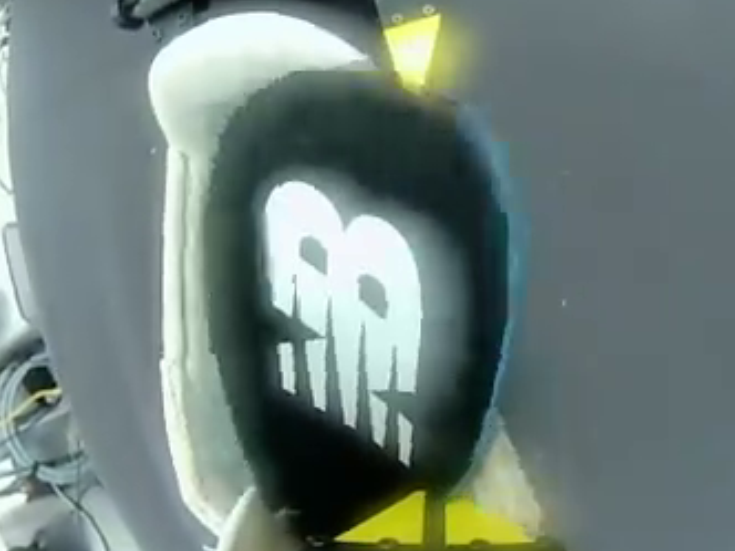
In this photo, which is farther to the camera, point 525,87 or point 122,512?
point 122,512

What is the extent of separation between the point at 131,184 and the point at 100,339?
0.080 m

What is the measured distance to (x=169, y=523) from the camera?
0.213 metres

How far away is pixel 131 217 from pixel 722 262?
285 mm

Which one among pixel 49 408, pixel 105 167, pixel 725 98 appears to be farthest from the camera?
pixel 49 408

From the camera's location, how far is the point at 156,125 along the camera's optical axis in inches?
8.24

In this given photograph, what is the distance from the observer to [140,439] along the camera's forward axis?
213 mm

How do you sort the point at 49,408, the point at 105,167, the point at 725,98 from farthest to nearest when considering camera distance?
the point at 49,408 > the point at 105,167 > the point at 725,98

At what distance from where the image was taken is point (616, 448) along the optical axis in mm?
180

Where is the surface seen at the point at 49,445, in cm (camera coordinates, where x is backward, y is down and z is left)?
(-79.2, 33.4, 70.6)

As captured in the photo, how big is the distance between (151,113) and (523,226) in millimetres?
187

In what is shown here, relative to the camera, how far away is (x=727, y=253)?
17.1 centimetres

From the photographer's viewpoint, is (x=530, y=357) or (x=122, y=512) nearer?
(x=530, y=357)

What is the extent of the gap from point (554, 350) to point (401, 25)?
143 millimetres

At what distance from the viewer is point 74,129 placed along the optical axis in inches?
8.60

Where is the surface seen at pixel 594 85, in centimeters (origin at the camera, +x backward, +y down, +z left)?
(-18.0, -8.9, -9.7)

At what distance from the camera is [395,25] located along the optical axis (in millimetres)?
147

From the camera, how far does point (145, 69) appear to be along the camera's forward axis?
21.1 centimetres

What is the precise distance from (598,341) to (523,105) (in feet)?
0.355

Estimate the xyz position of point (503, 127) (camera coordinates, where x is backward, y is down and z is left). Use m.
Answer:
(-0.186, -0.064, -0.056)

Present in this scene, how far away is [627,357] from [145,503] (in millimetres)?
257

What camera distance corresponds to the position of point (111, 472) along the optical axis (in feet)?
0.714
